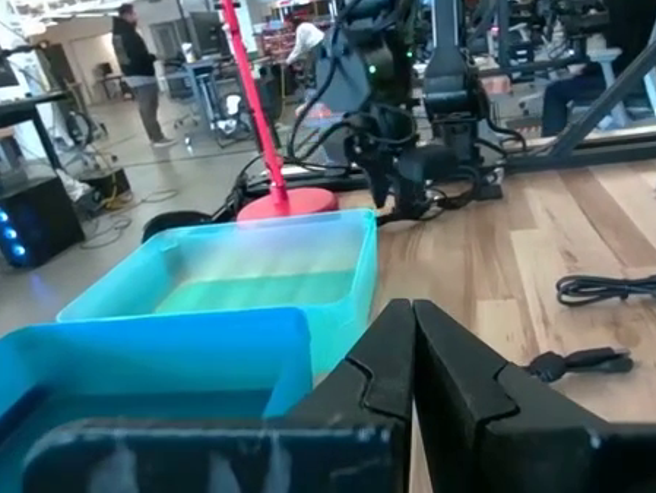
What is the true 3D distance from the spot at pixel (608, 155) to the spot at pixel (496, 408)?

75.4 cm

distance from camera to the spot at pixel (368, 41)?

46.5 cm

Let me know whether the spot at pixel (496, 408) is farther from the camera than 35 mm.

Yes

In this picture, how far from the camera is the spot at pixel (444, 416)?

7.2 cm

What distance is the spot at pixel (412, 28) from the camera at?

48.9 cm

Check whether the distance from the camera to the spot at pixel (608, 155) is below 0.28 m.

No

